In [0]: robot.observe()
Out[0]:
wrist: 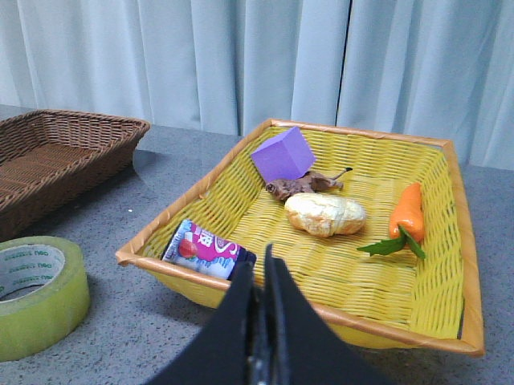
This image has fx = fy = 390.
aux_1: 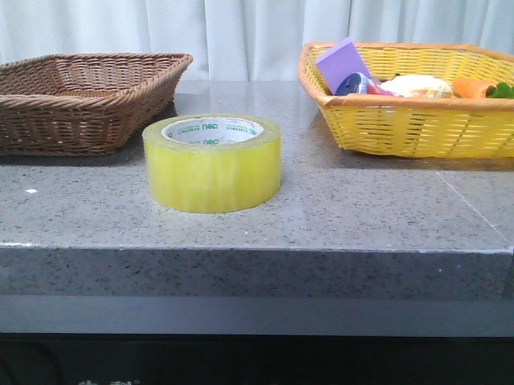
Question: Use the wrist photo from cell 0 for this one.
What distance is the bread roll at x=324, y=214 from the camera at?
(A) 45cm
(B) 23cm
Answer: A

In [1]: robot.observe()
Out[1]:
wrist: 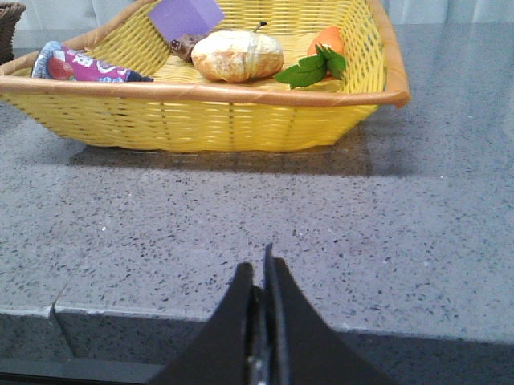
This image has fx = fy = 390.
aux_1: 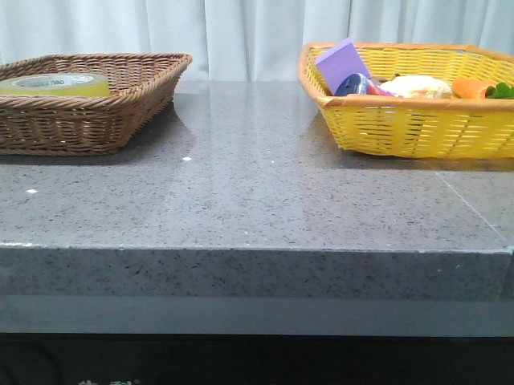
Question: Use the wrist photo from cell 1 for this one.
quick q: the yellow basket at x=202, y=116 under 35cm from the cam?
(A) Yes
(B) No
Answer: A

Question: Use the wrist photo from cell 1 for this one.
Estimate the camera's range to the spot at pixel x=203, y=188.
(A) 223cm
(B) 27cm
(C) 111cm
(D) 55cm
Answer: B

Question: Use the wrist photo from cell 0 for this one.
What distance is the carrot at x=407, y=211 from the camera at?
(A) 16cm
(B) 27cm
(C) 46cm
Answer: C

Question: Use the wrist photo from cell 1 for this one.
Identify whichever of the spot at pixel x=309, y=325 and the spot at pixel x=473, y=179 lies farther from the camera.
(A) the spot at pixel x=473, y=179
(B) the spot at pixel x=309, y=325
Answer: A

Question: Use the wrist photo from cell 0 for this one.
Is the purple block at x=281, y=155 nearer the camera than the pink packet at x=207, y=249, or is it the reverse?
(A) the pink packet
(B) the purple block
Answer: A

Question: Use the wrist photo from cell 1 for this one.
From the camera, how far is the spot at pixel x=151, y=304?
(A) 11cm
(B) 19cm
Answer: B

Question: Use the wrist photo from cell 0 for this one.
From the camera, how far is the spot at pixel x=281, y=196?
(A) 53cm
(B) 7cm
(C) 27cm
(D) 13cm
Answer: A

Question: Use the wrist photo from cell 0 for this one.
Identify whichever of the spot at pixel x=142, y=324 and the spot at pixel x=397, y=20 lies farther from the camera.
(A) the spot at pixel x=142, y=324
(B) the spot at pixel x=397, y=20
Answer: B

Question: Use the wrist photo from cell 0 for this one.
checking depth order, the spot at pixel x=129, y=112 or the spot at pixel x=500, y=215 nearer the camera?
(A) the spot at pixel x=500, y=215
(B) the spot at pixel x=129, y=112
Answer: A

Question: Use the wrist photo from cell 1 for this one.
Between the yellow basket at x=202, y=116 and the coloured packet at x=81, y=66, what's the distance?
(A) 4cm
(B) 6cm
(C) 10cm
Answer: C

